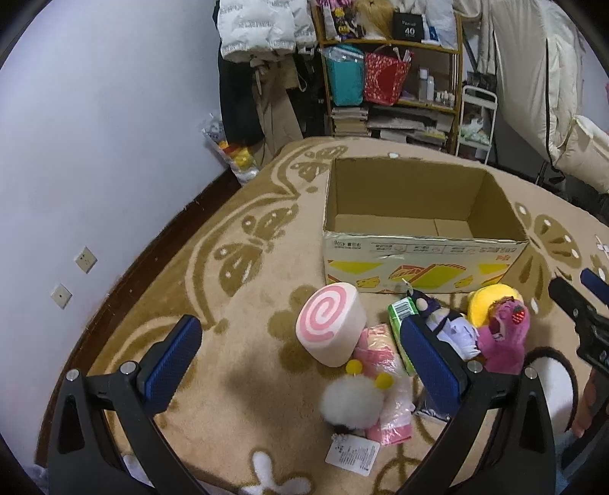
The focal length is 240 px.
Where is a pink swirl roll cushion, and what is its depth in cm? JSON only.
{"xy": [329, 324], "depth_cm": 21.0}
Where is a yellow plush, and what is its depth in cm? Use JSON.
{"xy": [489, 303], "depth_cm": 20.3}
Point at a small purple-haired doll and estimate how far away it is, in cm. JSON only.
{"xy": [451, 329], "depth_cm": 18.0}
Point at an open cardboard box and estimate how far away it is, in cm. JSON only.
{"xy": [423, 251], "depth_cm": 20.8}
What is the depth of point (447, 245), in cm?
19.4
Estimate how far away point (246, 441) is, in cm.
18.0
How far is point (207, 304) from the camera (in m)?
0.321
